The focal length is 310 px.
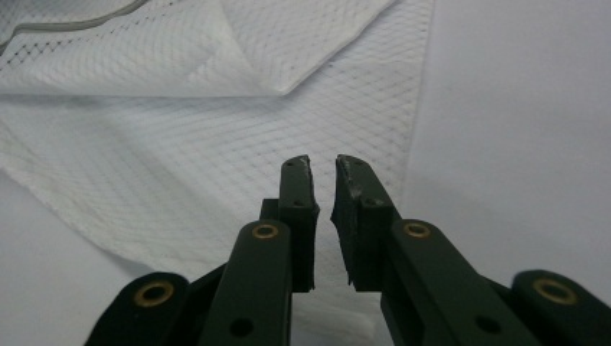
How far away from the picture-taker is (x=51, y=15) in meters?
0.248

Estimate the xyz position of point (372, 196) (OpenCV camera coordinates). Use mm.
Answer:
(17, 6, 78)

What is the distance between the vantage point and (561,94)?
142 millimetres

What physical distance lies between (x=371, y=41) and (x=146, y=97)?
0.137m

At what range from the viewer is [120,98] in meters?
0.192

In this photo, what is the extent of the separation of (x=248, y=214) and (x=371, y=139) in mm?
67

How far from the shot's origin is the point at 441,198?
130mm

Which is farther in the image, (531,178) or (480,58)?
(480,58)

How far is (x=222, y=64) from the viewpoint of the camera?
0.162 m

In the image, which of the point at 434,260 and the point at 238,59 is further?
the point at 238,59

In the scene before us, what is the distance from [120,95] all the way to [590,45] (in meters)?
0.254

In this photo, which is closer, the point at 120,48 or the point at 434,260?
the point at 434,260

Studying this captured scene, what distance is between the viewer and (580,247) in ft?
0.367

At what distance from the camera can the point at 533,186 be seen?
126 mm

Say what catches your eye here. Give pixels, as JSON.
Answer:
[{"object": "mesh", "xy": [179, 157]}]

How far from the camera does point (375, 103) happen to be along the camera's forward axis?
159 mm

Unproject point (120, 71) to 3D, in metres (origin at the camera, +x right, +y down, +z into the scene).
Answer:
(-0.107, -0.058, 0.180)
